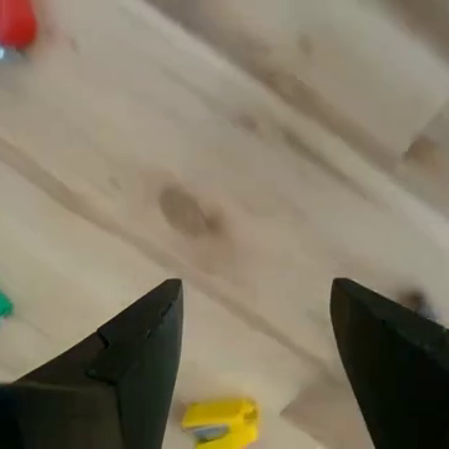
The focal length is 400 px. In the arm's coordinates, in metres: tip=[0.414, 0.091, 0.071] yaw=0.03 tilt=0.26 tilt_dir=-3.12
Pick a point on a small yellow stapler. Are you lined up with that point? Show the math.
Small yellow stapler: pixel (221, 422)
Spot straight below the gripper: (292, 212)
Error right in the image ≈ -0.028 m
Error up in the image ≈ -0.112 m
Image right, in the arm's axes = (cos(yaw), sin(yaw)) = (cos(0.03), sin(0.03)) = (1.000, 0.030)
Image up, in the arm's axes = (-sin(yaw), cos(yaw)) = (-0.030, 1.000)
Move = error right * image right + error up * image up = -0.028 * (1.000, 0.030) + (-0.112) * (-0.030, 1.000) = (-0.025, -0.113) m
New position = tip + move = (0.414, 0.091) + (-0.025, -0.113) = (0.389, -0.022) m
Length of the move = sqrt((-0.025)^2 + (-0.113)^2) = 0.116 m
Lined up (within 0.02 m)? 0.116 >= 0.02, so no
